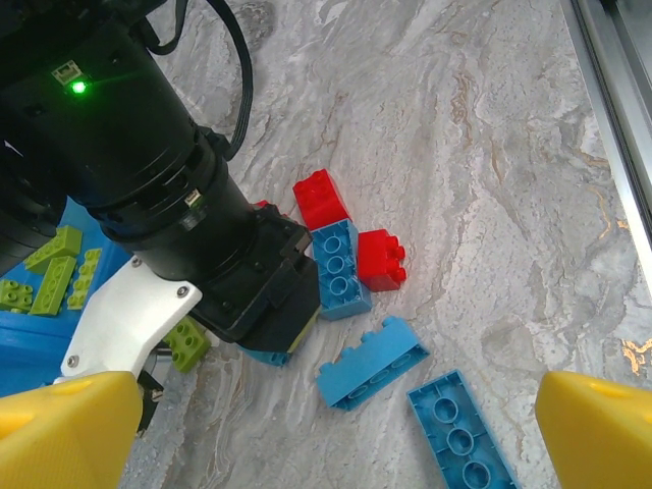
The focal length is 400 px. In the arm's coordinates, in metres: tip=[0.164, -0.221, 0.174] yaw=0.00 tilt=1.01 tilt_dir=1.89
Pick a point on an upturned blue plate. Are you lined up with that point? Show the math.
Upturned blue plate: pixel (458, 429)
Going straight down, the gripper lands at: (460, 428)
Offset right in the image ≈ 0.000 m
Offset up in the image ≈ 0.000 m
Image right, in the arm's axes = (cos(yaw), sin(yaw)) = (cos(0.00), sin(0.00)) = (1.000, 0.000)
Image up, in the arm's axes = (-sin(yaw), cos(yaw)) = (0.000, 1.000)
Move = offset right × image right + offset up × image up = 0.000 × (1.000, 0.000) + 0.000 × (0.000, 1.000) = (0.000, 0.000) m
Target = tip + move = (0.164, -0.221) + (0.000, 0.000) = (0.164, -0.221) m
Length of the move = √(0.000² + 0.000²) = 0.000 m
Lined up (within 0.02 m)? 0.000 < 0.02, so yes
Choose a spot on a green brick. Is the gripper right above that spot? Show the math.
Green brick: pixel (188, 341)
Going straight down, the gripper lands at: (460, 428)
Offset right in the image ≈ -0.201 m
Offset up in the image ≈ 0.068 m
Image right, in the arm's axes = (cos(yaw), sin(yaw)) = (cos(0.00), sin(0.00)) = (1.000, 0.000)
Image up, in the arm's axes = (-sin(yaw), cos(yaw)) = (0.000, 1.000)
Move = offset right × image right + offset up × image up = -0.201 × (1.000, 0.000) + 0.068 × (0.000, 1.000) = (-0.201, 0.068) m
Target = tip + move = (0.164, -0.221) + (-0.201, 0.068) = (-0.037, -0.153) m
Length of the move = √((-0.201)² + 0.068²) = 0.212 m
Lined up (within 0.02 m)? 0.212 ≥ 0.02, so no
